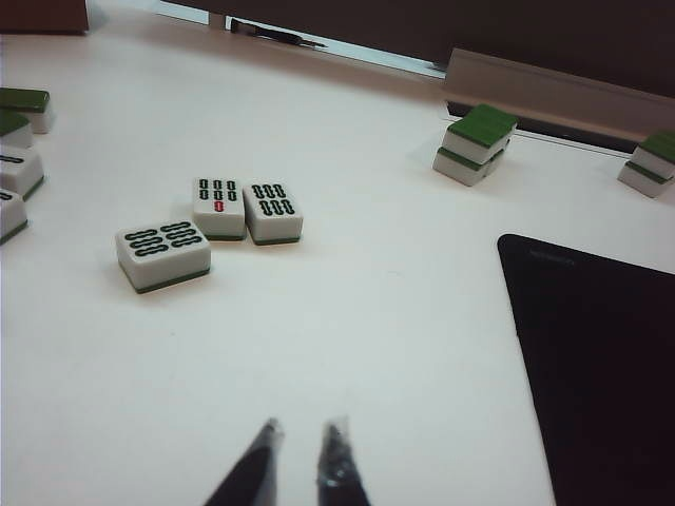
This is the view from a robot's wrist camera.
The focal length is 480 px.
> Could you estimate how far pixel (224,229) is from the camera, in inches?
12.5 inches
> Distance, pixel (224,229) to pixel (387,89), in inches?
15.9 inches
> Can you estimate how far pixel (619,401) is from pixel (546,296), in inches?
3.4 inches
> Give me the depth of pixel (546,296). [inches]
13.5 inches
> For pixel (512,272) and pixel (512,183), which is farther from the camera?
pixel (512,183)
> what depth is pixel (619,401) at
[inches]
10.9 inches
